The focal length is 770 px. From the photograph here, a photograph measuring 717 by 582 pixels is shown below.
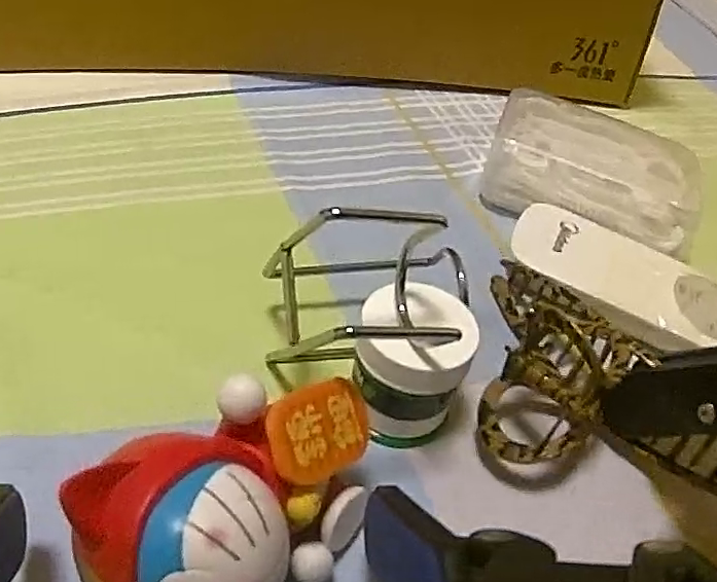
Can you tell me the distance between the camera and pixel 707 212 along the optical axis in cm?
32.4

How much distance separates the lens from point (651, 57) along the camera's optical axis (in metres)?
0.442

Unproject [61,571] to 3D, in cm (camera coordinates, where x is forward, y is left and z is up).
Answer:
(16.1, 6.7, -6.6)

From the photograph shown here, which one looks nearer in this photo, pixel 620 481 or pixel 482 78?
pixel 620 481

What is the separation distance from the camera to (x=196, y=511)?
0.127 meters

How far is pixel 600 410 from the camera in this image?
0.658 feet

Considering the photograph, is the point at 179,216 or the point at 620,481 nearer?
the point at 620,481

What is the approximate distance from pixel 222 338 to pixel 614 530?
12.6 centimetres

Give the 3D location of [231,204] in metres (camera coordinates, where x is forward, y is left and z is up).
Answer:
(0.271, 0.045, 0.031)

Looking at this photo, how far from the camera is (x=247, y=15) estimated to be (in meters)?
0.315

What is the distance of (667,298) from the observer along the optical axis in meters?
0.248

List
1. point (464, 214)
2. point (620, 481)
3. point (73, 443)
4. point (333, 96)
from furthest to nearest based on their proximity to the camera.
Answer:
point (333, 96) > point (464, 214) > point (620, 481) > point (73, 443)

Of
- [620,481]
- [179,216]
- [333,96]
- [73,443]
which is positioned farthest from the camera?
[333,96]

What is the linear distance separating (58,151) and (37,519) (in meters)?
0.161

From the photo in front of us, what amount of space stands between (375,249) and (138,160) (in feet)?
0.320

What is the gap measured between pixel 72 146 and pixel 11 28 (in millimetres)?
73

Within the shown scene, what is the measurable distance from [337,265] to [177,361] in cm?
6.6

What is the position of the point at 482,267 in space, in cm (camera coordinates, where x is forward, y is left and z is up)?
(26.8, -4.4, 0.8)

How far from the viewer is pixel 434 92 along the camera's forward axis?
0.358 meters

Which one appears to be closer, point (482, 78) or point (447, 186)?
point (447, 186)

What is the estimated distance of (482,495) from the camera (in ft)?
0.653

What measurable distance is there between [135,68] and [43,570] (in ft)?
0.781

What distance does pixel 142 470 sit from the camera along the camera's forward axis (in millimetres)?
130
